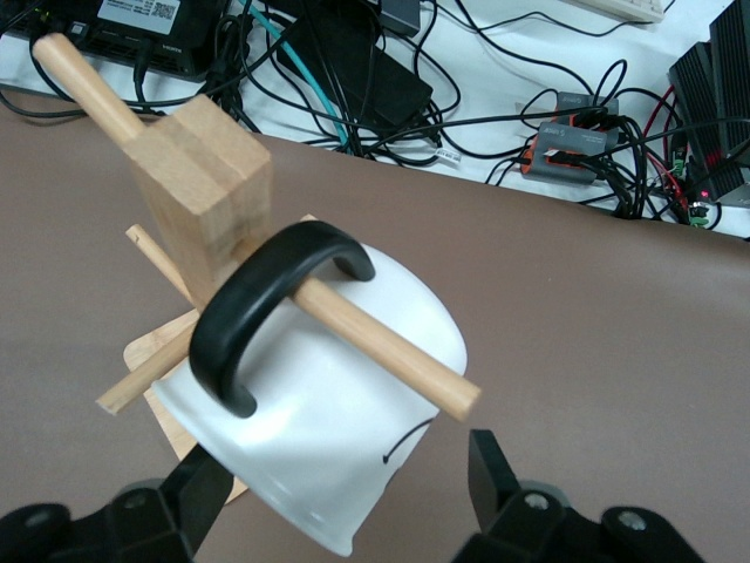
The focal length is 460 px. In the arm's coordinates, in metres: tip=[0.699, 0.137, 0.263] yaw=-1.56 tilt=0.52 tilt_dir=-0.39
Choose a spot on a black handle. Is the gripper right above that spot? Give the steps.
Black handle: at (290, 255)
Going straight down, the gripper lands at: (350, 458)
Gap right in the image ≈ -0.026 m
Gap up in the image ≈ 0.049 m
Image right, in the arm's axes = (cos(yaw), sin(yaw)) = (cos(-1.56), sin(-1.56)) = (0.011, -1.000)
Image up, in the arm's axes = (-sin(yaw), cos(yaw)) = (1.000, 0.011)
Move = gap right · image right + gap up · image up = -0.026 · (0.011, -1.000) + 0.049 · (1.000, 0.011) = (0.049, 0.027) m
New position = tip + move = (0.699, 0.137) + (0.049, 0.027) = (0.748, 0.164) m
Distance to move = √(0.049² + 0.027²) = 0.056 m
Lined up (within 0.02 m)? 0.056 ≥ 0.02, so no
